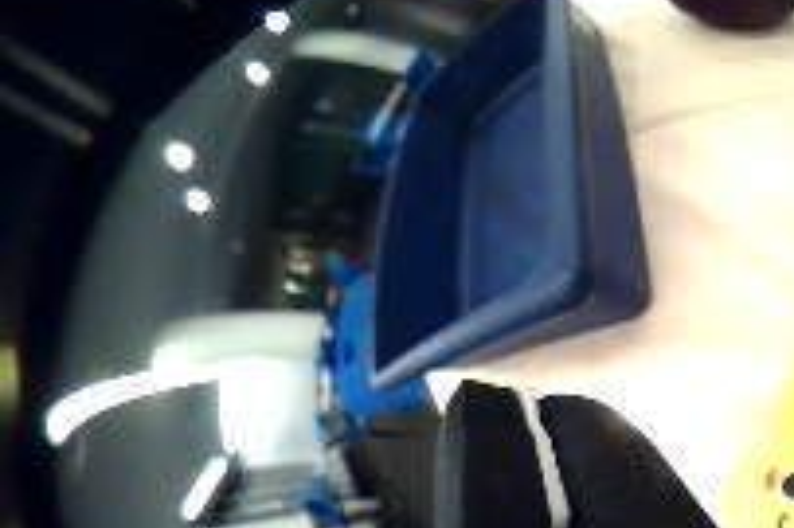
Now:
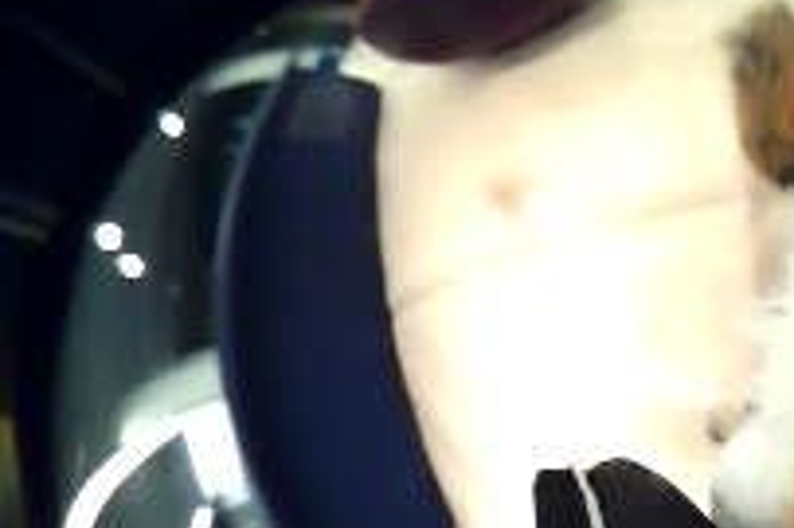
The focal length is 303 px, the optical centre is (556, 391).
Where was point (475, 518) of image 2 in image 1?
[688, 267]
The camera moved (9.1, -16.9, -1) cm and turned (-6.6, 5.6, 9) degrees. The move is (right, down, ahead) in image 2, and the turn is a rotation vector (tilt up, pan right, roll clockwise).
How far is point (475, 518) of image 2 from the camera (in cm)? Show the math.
Match in image 1: (688, 267)
Lens distortion: too large to triangulate
Depth ≈ 16.1 cm
